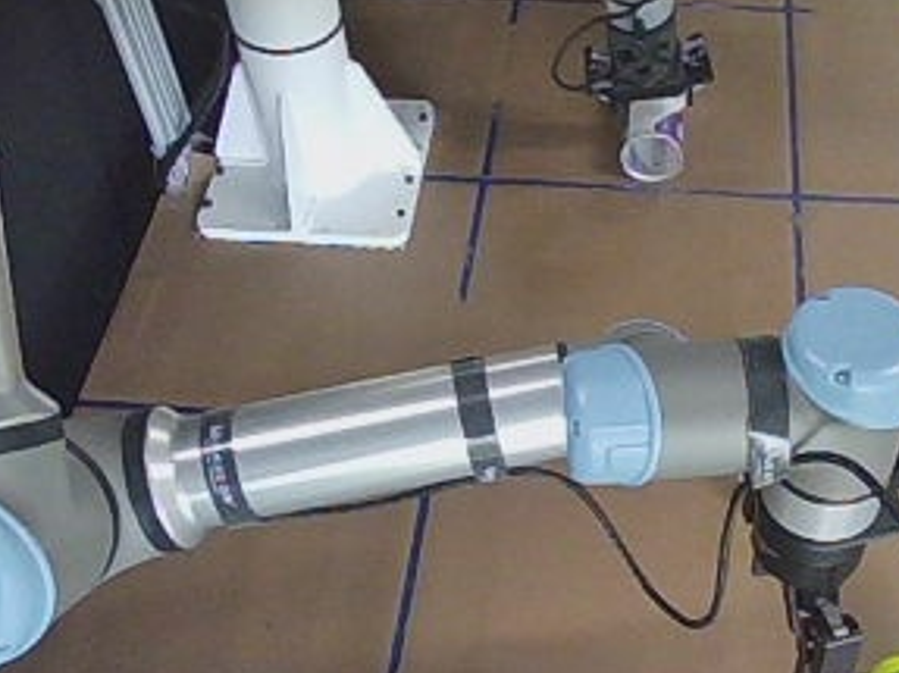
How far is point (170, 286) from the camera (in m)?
1.367
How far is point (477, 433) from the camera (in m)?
0.729
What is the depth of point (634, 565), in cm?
115.2
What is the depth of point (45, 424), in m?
0.605
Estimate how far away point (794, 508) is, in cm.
69.0
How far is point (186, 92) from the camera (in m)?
1.405
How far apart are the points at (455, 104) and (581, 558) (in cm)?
73.6
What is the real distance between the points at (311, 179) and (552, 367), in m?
0.793
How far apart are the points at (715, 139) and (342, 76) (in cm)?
48.6
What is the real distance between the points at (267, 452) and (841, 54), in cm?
121.1
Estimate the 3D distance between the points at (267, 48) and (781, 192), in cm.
63.8
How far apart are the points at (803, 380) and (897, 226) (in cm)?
91.0
